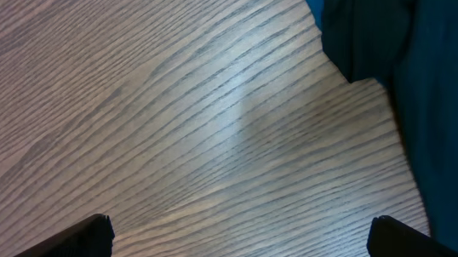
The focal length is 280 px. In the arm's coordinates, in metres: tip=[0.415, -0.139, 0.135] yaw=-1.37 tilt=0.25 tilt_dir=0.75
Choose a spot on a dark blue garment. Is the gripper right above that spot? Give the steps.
Dark blue garment: at (447, 105)
Where the gripper would land: (263, 134)
Offset right in the image ≈ 0.129 m
Offset up in the image ≈ 0.031 m
Image right, in the arm's axes = (cos(yaw), sin(yaw)) = (cos(-1.37), sin(-1.37)) = (0.199, -0.980)
Image up, in the arm's axes = (-sin(yaw), cos(yaw)) = (0.980, 0.199)
Move = offset right * image right + offset up * image up = 0.129 * (0.199, -0.980) + 0.031 * (0.980, 0.199) = (0.056, -0.120) m
Target = tip + move = (0.415, -0.139) + (0.056, -0.120) = (0.471, -0.259) m
Distance to move = sqrt(0.056^2 + (-0.120)^2) = 0.132 m
Lined up (within 0.02 m)? 0.132 >= 0.02, so no
